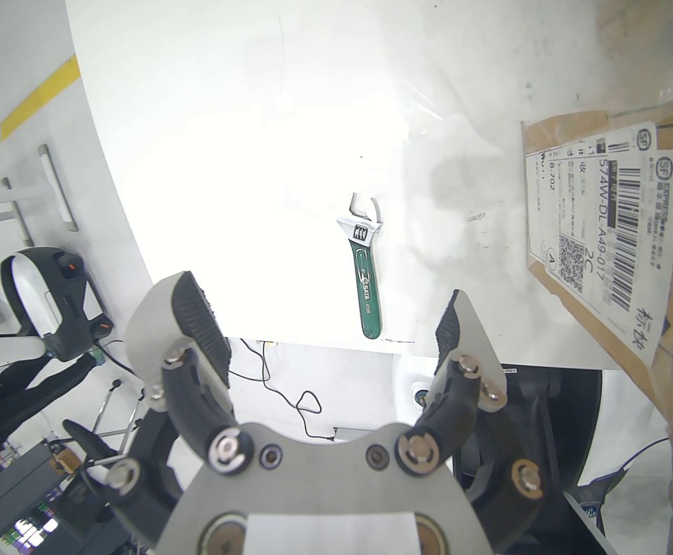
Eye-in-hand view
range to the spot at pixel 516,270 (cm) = 21.2
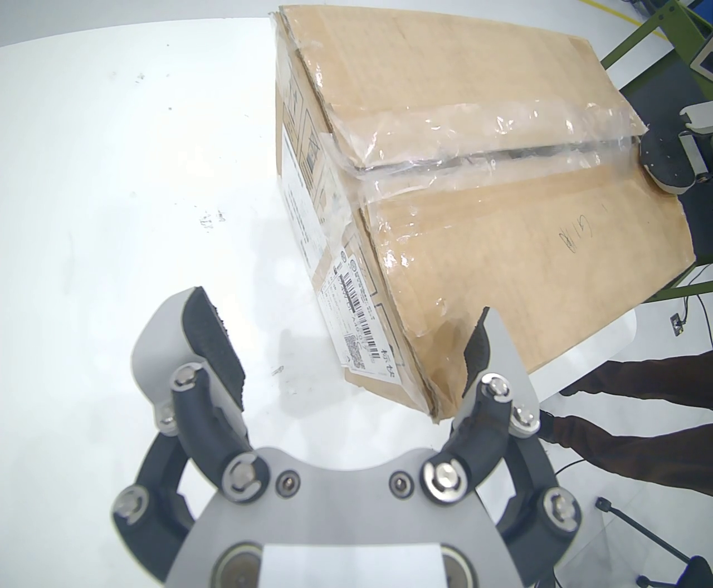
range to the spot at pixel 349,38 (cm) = 14.3
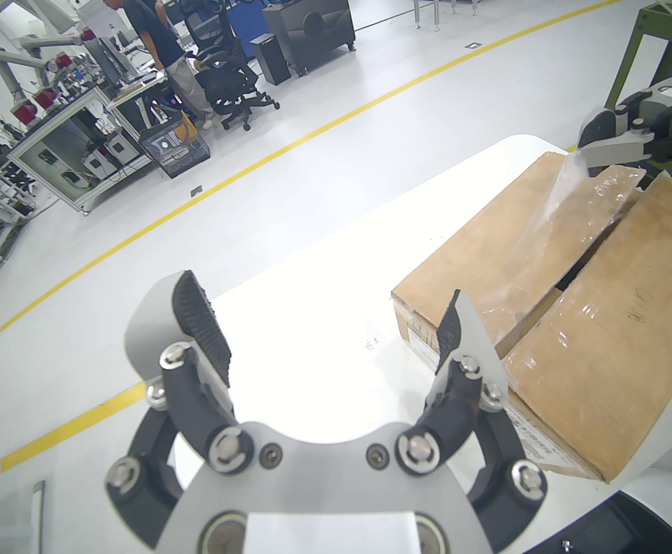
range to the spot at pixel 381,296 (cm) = 47.8
